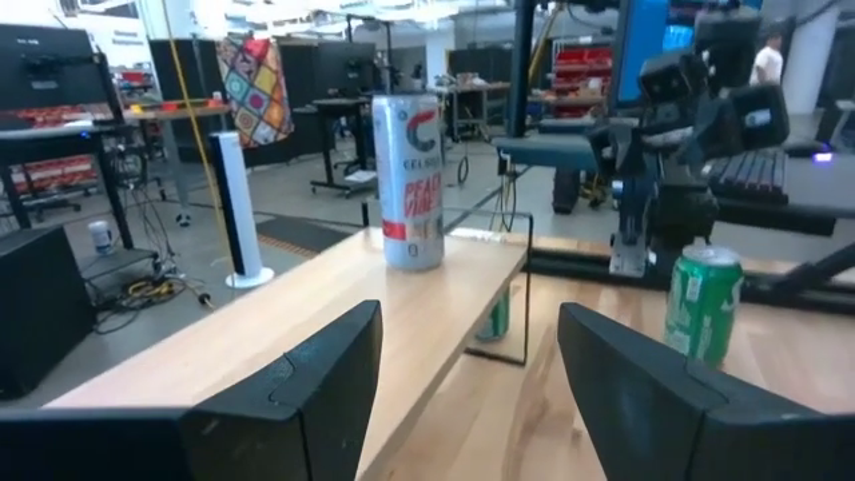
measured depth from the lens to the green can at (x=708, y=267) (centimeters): 44.2
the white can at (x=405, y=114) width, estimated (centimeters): 5.5
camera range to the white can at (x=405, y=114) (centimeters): 34.7
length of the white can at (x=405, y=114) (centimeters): 14.9
